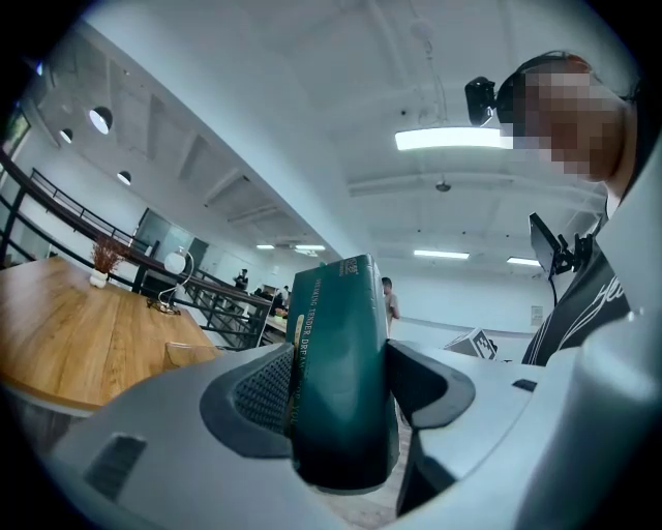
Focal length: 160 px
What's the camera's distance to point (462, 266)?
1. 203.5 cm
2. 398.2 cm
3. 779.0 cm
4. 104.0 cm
2. 398.2 cm
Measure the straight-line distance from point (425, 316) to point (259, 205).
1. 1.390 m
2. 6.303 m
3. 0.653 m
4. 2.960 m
2. 6.303 m
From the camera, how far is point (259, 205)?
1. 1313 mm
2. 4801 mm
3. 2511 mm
2. 4801 mm
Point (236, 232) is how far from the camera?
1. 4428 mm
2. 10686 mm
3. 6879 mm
3. 6879 mm
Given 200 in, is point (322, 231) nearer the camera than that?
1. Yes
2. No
1. Yes
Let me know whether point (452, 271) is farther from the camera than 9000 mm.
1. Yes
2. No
2. No
